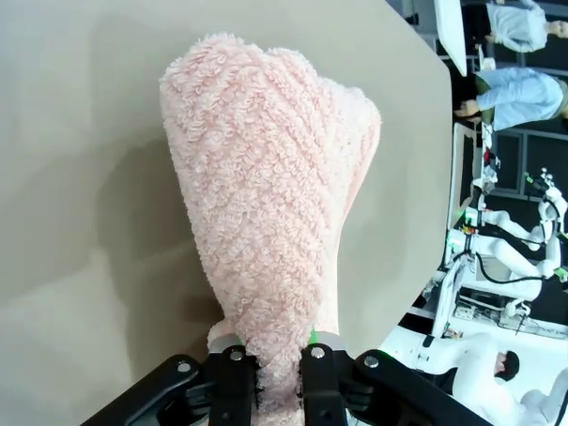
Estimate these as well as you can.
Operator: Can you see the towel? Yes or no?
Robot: Yes.
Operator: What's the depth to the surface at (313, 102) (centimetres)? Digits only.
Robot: 10.7
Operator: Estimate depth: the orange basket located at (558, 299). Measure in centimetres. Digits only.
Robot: Not in this picture.
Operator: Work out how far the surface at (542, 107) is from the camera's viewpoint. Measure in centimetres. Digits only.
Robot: 151.6
